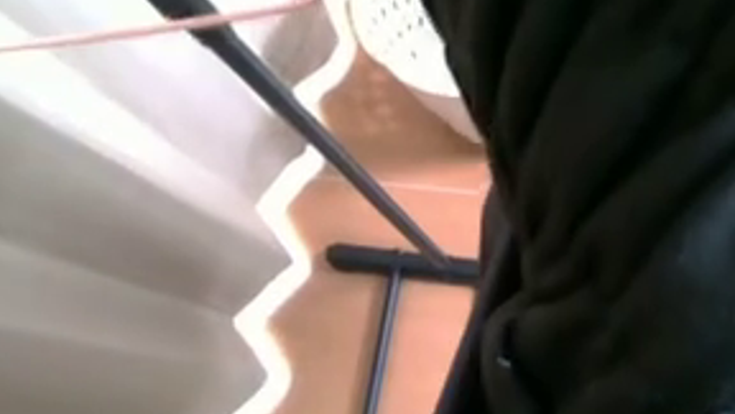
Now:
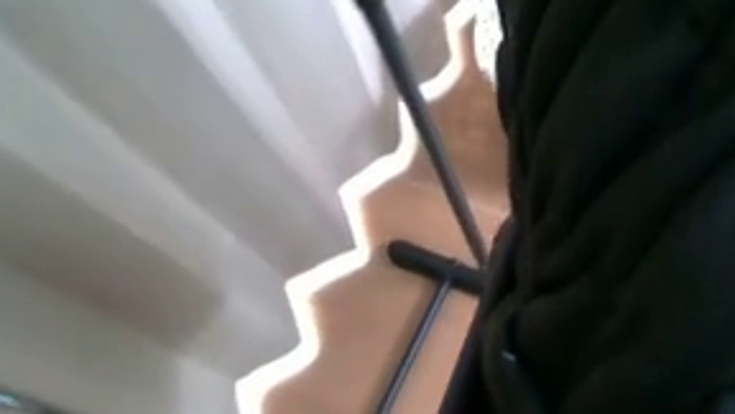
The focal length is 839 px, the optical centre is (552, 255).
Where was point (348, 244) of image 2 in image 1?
[284, 261]
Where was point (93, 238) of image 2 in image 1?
[3, 356]
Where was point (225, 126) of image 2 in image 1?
[113, 189]
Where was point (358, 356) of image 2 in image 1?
[329, 372]
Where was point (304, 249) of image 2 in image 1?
[242, 282]
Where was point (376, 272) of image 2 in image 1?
[322, 282]
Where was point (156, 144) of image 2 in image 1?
[43, 231]
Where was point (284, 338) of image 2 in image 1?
[250, 376]
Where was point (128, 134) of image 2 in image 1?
[7, 231]
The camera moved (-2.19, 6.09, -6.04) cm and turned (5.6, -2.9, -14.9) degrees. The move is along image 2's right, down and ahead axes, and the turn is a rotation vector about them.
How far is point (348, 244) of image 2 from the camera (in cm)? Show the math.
Match in image 1: (284, 261)
Lens distortion: small
Without the rotation = (284, 261) rotated by (-5.6, 2.9, 14.9) degrees = (326, 279)
Shift in y = 279 - 244 = 35 px
Pixels from centre = 279 - 255 = 24 px
Depth = (focal length * move down - pixels from centre * move ahead) / shift = (839 * 6.09 - 24 * (-6.04)) / 35 = (5109.51 - (-144.96)) / 35 = 5254.47 / 35 = 150.1 cm
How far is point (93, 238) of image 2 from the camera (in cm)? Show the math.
Match in image 1: (3, 356)
Lens distortion: small
Without the rotation = (3, 356) rotated by (-5.6, 2.9, 14.9) degrees = (40, 298)
Shift in y = 298 - 238 = 60 px
Pixels from centre = 298 - 255 = 43 px
Depth = (focal length * move down - pixels from centre * move ahead) / shift = (839 * 6.09 - 43 * (-6.04)) / 60 = (5109.51 - (-259.72)) / 60 = 5369.23 / 60 = 89.5 cm
